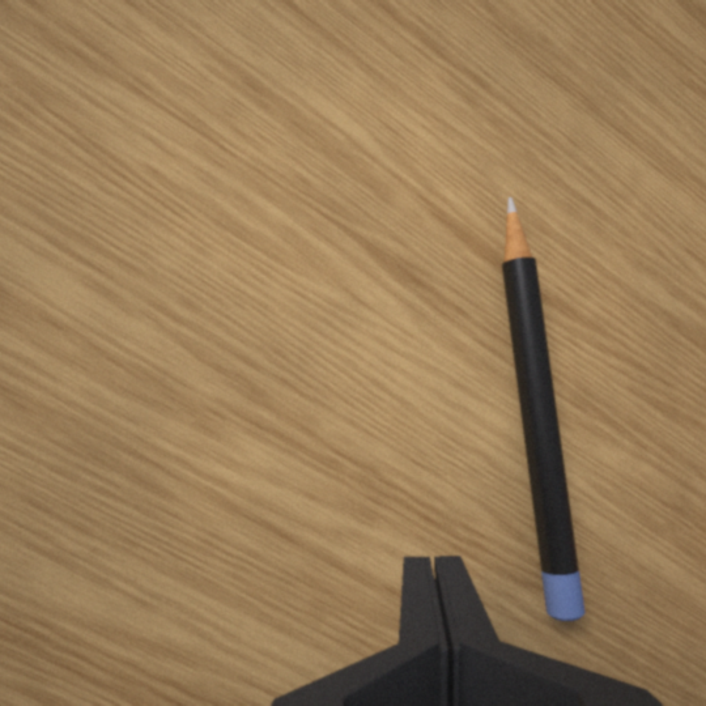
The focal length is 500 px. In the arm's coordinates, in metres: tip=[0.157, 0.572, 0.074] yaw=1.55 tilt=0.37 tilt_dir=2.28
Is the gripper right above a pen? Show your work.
Pen: pixel (540, 426)
Going straight down, the gripper lands at: (387, 554)
Gap right in the picture ~ 0.044 m
Gap up in the picture ~ 0.035 m
Picture right, in the arm's axes = (cos(yaw), sin(yaw)) = (cos(1.55), sin(1.55)) = (0.021, 1.000)
Picture up, in the arm's axes = (-sin(yaw), cos(yaw)) = (-1.000, 0.021)
Move = gap right * picture right + gap up * picture up = 0.044 * (0.021, 1.000) + 0.035 * (-1.000, 0.021) = (-0.034, 0.045) m
Target = tip + move = (0.157, 0.572) + (-0.034, 0.045) = (0.123, 0.617) m
Distance to move = sqrt((-0.034)**2 + 0.045**2) = 0.056 m
Lined up (within 0.02 m)? 0.056 >= 0.02, so no
